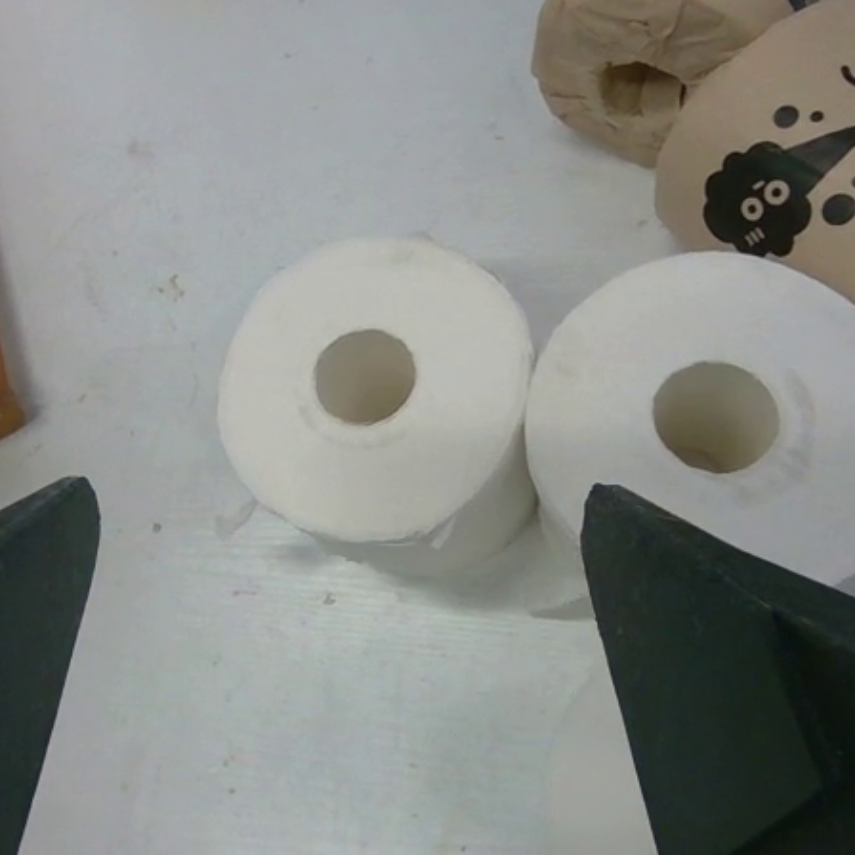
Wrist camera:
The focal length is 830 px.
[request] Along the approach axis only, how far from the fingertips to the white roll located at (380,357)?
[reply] 11 centimeters
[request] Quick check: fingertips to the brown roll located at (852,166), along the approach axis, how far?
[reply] 14 centimeters
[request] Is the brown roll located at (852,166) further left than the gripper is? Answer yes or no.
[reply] No
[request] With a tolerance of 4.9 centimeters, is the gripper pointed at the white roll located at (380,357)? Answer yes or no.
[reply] No
